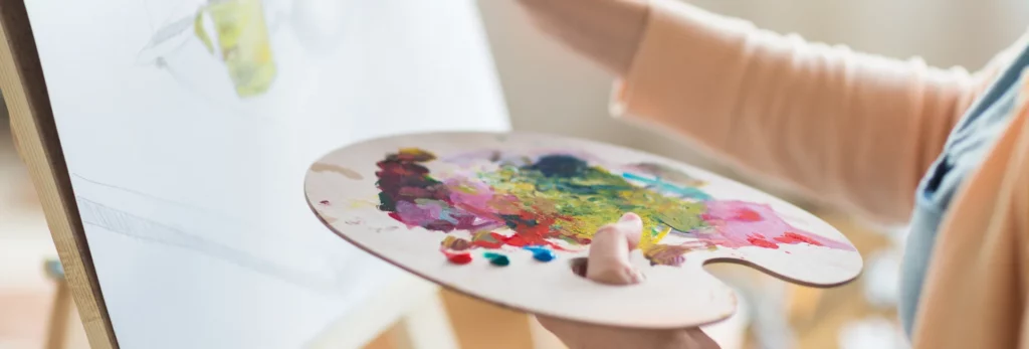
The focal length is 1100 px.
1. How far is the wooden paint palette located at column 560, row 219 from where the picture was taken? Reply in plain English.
The depth of the wooden paint palette located at column 560, row 219 is 75.7cm.
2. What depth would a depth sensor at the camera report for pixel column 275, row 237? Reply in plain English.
In this image, the depth of pixel column 275, row 237 is roughly 87.2cm.
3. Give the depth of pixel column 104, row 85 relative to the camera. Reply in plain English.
In camera coordinates, pixel column 104, row 85 has a depth of 72.1cm.
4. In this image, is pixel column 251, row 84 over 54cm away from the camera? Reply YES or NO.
YES
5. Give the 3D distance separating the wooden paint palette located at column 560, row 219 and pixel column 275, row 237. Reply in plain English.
Straight-line distance, the wooden paint palette located at column 560, row 219 to pixel column 275, row 237: 24.9cm.
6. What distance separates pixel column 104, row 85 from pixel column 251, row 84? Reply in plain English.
Between pixel column 104, row 85 and pixel column 251, row 84, the distance is 14.3cm.
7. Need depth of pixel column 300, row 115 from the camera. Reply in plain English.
Relative to the camera, pixel column 300, row 115 sits at a depth of 89.7cm.
